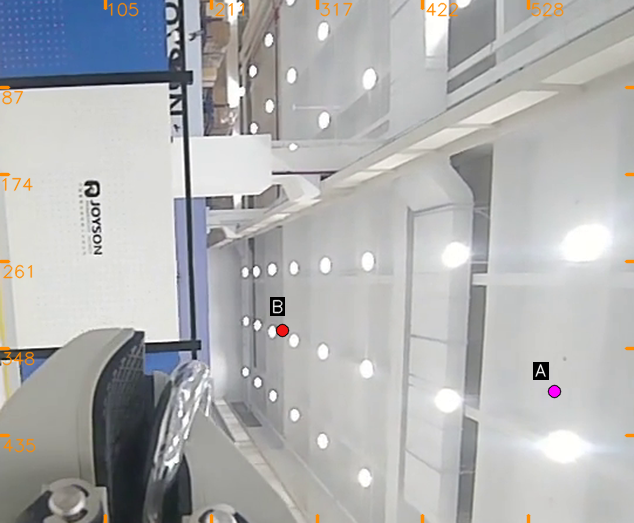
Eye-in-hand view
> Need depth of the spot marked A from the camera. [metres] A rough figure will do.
It's roughly 8.2 meters from the lens.
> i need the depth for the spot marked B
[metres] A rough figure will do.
Maybe 11.9 meters.
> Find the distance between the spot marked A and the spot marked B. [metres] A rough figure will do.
roughly 5.3 meters
